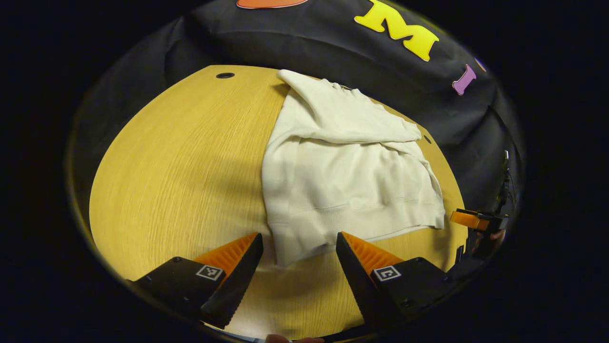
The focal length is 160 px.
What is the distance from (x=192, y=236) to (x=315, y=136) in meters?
0.222

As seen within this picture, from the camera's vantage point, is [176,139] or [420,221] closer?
[176,139]

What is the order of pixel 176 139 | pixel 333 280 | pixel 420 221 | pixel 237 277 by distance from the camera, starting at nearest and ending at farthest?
1. pixel 237 277
2. pixel 333 280
3. pixel 176 139
4. pixel 420 221

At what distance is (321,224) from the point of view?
0.530ft

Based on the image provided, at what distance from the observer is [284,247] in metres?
0.139

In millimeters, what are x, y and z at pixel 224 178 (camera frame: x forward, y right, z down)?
(160, -92, 4)

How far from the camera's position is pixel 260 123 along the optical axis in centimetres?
22.0

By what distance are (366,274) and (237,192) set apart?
0.496 feet

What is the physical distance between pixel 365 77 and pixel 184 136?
599mm

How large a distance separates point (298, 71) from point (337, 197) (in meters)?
0.522

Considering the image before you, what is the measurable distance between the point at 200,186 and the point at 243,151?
7.6cm

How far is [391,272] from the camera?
0.203 ft

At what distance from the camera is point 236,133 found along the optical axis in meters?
0.198

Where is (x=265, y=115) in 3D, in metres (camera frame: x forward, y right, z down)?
(0.233, -0.064, -0.114)

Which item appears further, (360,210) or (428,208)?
(428,208)

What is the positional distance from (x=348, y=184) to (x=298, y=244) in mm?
113

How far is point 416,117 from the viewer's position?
51.6 centimetres

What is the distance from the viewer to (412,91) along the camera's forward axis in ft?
1.400

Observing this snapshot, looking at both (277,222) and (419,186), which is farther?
(419,186)

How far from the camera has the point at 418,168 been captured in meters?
0.272

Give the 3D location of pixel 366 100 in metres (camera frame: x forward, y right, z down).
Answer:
(0.376, 0.188, -0.251)

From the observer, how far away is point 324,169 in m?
0.201

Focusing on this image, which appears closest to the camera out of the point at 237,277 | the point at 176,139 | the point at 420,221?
the point at 237,277
